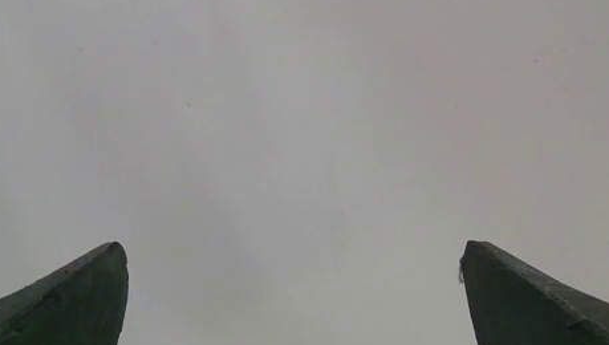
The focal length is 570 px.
the spot at pixel x=202, y=31 distance from viewpoint: 48.6 cm.
depth of the spot at pixel x=288, y=169: 42.7 cm.
camera range to the spot at pixel x=438, y=104: 42.4 cm.
distance from camera to the spot at pixel x=337, y=158: 42.3 cm.
distance camera to the spot at pixel x=255, y=84: 45.8 cm.
